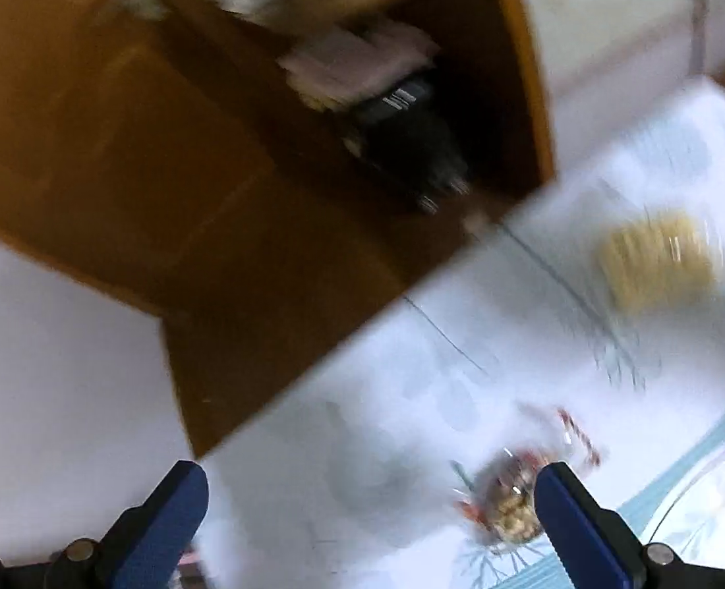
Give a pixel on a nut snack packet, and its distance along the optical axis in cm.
(511, 500), 19.3 centimeters

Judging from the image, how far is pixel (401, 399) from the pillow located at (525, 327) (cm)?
Not in frame.

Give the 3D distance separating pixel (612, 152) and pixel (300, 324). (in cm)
~100.5 centimeters.

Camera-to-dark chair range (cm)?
Not found.

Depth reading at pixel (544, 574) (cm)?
~18.2 centimeters.

